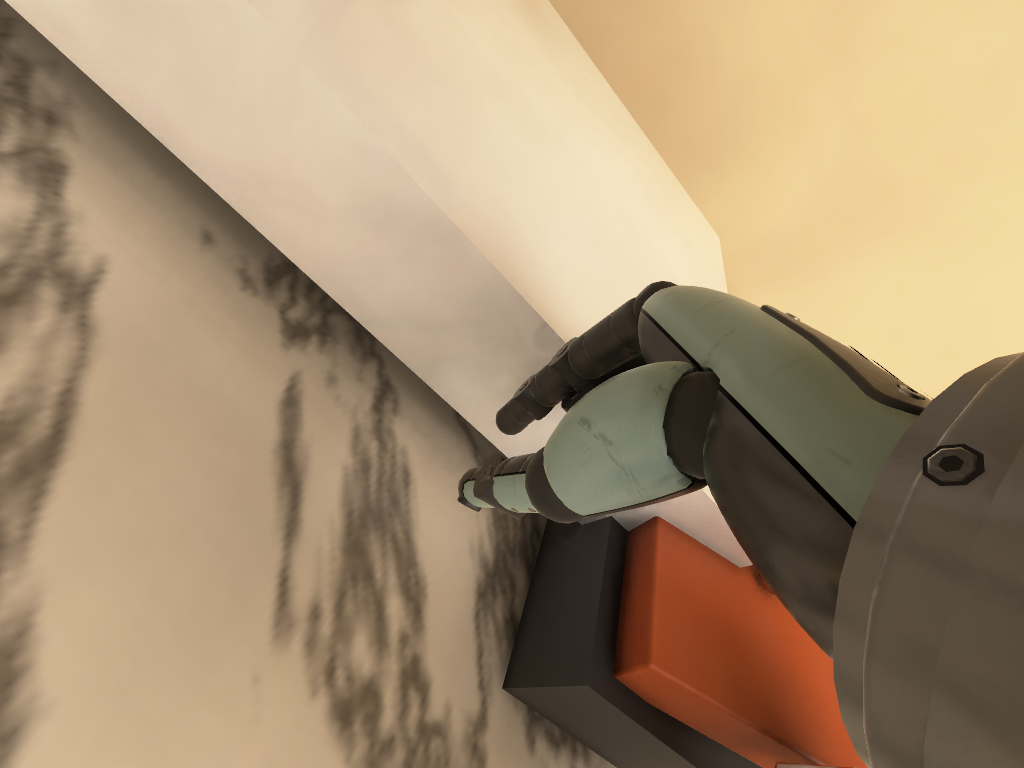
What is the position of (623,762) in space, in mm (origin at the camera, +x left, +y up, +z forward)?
(-55, -185, 223)

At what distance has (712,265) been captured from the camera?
44.3 cm

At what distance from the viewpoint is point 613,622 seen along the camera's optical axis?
7.96 inches

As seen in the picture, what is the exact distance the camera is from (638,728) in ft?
0.620

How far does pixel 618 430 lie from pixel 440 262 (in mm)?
116

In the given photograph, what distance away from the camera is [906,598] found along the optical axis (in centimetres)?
3.7

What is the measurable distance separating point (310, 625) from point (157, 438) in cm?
8.5

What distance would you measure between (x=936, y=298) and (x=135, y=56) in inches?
37.76

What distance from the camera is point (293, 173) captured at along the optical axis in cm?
16.6

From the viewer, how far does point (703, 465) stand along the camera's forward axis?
0.233 feet

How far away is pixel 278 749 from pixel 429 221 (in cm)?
18.1

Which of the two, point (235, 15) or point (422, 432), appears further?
point (422, 432)

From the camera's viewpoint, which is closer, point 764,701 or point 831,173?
point 764,701

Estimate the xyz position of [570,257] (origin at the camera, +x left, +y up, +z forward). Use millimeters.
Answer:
(-28, 60, 217)

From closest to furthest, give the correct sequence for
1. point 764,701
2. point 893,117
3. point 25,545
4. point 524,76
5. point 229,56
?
point 25,545
point 229,56
point 764,701
point 524,76
point 893,117

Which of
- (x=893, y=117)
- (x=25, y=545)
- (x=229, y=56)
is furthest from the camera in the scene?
(x=893, y=117)

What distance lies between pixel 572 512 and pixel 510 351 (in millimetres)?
98

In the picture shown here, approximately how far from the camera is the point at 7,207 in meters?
0.157

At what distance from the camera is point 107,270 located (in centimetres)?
17.0

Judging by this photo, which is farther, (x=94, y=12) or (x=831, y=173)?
(x=831, y=173)

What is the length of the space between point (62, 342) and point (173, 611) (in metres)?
0.096

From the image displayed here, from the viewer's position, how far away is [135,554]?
0.463 feet

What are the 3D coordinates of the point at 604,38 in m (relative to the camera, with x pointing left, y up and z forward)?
(-0.127, 0.474, 0.625)
